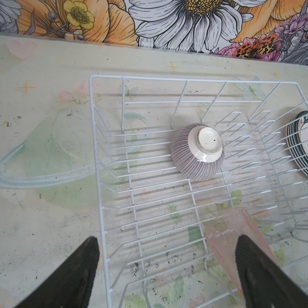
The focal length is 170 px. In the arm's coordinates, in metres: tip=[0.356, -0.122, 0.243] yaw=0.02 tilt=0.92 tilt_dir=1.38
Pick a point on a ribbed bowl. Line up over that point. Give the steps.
Ribbed bowl: at (197, 153)
Where the gripper would land: (131, 238)
Error right in the image ≈ 0.099 m
Error up in the image ≈ 0.126 m
Image right, in the arm's axes = (cos(yaw), sin(yaw)) = (cos(0.02), sin(0.02)) = (1.000, 0.020)
Image up, in the arm's axes = (-sin(yaw), cos(yaw)) = (-0.020, 1.000)
Move = error right · image right + error up · image up = 0.099 · (1.000, 0.020) + 0.126 · (-0.020, 1.000) = (0.096, 0.128) m
New position = tip + move = (0.356, -0.122) + (0.096, 0.128) = (0.452, 0.006) m
Distance to move = √(0.096² + 0.128²) = 0.160 m
Lined up to begin with (within 0.02 m)? 0.160 ≥ 0.02, so no
